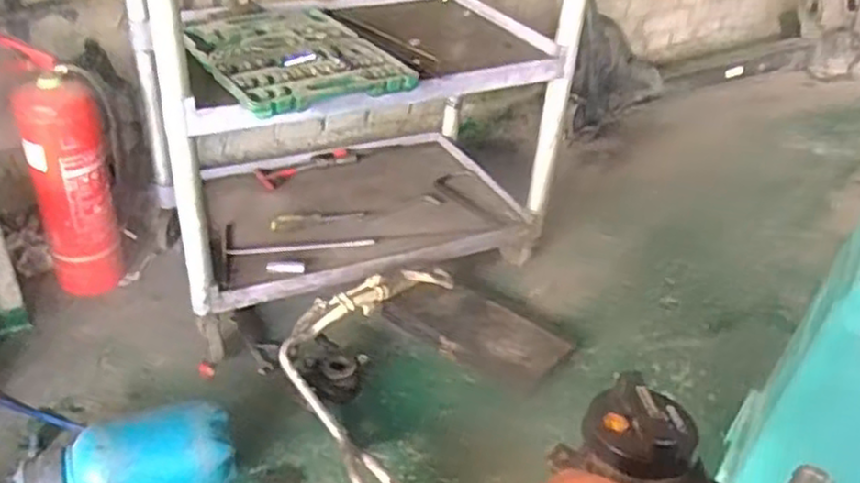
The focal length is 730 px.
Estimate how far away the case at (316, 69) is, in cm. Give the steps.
Edge pixels: (184, 29), (419, 80)
Actual size ≈ 39.3 cm
Size in the image = √((419 − 184)² + (80 − 29)²) = 240 px
Distance from the camera = focal length × actual size / size in the image = 730 × 39.3 / 240 = 119.5 cm
